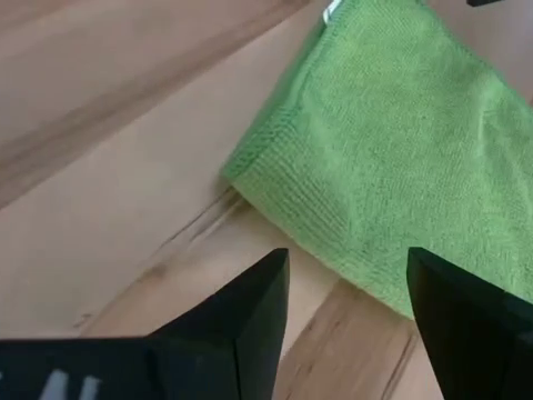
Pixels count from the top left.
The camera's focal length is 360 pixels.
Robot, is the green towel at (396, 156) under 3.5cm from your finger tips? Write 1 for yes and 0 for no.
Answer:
0
